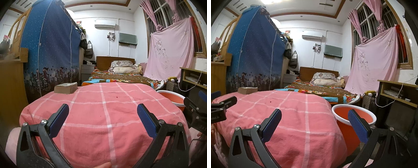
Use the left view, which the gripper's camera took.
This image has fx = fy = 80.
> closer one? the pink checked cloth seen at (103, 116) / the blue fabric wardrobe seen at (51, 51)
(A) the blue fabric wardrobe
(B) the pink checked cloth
B
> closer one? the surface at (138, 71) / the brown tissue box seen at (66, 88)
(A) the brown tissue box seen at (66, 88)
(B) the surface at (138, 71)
A
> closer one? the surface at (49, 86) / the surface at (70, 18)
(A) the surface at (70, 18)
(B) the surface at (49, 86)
B
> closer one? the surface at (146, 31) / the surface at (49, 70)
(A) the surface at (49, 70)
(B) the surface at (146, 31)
A
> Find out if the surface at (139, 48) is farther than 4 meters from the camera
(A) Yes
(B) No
B
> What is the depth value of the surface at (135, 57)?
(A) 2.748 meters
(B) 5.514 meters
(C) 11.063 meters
A
